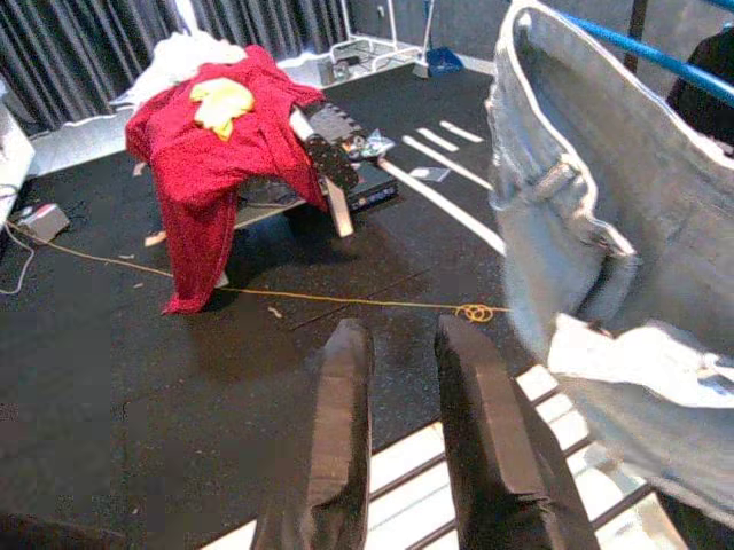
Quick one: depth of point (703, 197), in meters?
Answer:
0.212
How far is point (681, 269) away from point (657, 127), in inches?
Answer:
2.8
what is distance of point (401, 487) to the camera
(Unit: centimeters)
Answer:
90.2
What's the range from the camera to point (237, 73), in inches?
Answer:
56.9
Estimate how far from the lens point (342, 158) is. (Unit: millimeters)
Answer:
1163
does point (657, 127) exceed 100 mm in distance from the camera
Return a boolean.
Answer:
true
